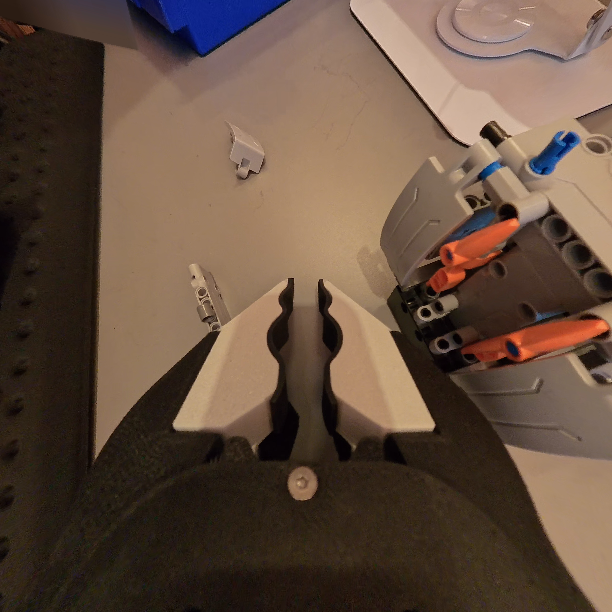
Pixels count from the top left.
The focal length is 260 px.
the spot at pixel (532, 160)/the table at (298, 132) farther from lens - The table at (298, 132).
camera depth of the spot at pixel (377, 284) - 16.3 cm.
3D distance between the spot at pixel (438, 218) and the table at (298, 132) - 17.4 cm.
depth at the spot at pixel (438, 218) - 8.4 cm.
the spot at pixel (489, 167) distance from viewpoint - 7.1 cm.
the spot at pixel (345, 211) depth from viewpoint - 18.2 cm.
larger camera distance the spot at pixel (258, 541) or the spot at pixel (489, 124) - The spot at pixel (489, 124).
measured distance the spot at pixel (345, 211) to the spot at pixel (489, 167) - 11.7 cm.
